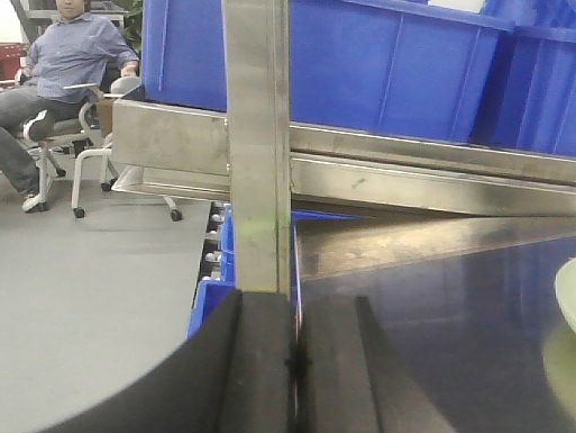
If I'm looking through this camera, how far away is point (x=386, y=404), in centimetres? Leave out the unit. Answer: 8.0
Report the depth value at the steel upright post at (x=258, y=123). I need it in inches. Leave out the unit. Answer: 23.8
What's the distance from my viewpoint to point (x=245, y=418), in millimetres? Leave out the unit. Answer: 77
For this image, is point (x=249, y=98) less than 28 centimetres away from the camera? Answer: No.
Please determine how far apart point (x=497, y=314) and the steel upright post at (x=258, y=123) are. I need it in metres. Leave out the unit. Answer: 0.312
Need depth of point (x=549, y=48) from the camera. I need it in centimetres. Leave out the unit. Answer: 70.2
